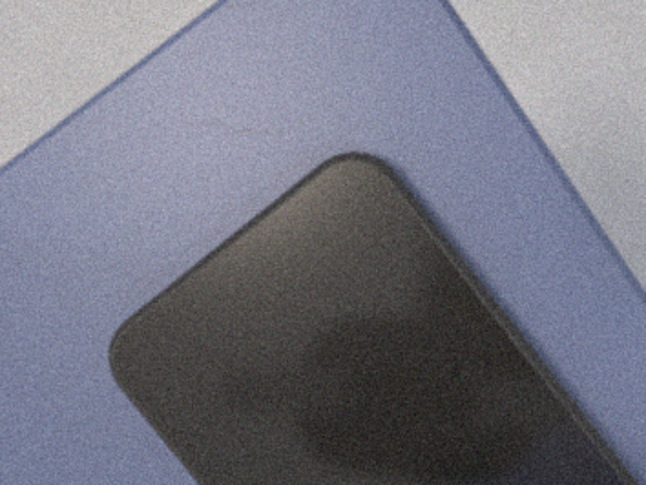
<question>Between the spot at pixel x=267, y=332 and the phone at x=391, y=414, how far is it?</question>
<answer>They're about 0.032 metres apart.</answer>
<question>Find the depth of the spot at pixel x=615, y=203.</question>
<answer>Around 0.904 metres.</answer>
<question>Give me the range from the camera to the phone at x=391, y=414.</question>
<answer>It's roughly 0.180 metres from the lens.</answer>
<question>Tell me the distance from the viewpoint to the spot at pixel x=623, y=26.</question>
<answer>The depth is 0.881 metres.</answer>
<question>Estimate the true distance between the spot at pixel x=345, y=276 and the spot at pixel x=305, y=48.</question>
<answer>Best guess: 0.049 metres.</answer>
